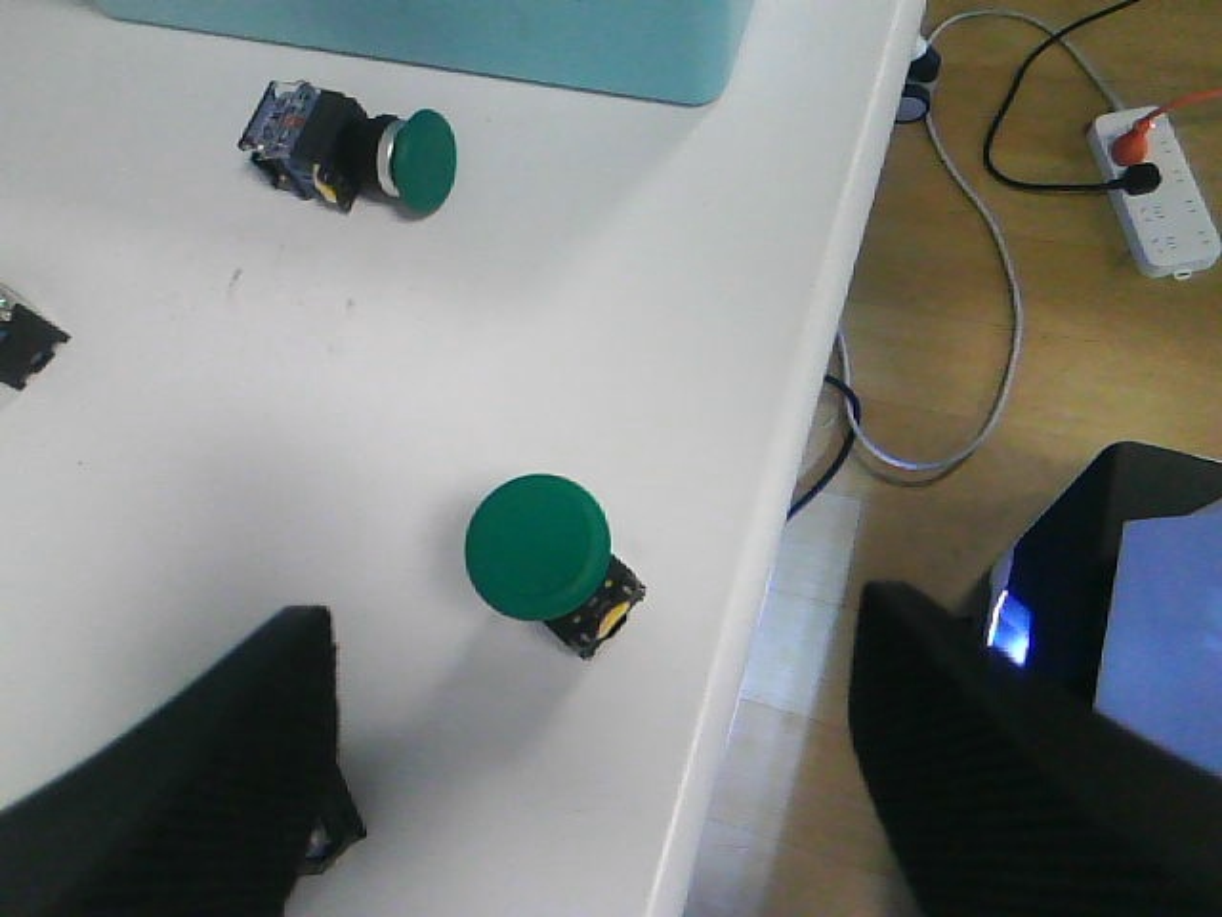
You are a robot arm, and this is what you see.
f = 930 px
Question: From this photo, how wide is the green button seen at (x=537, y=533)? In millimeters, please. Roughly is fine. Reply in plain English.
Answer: 37 mm, roughly.

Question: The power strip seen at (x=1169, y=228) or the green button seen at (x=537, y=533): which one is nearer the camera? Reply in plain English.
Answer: Going with the green button.

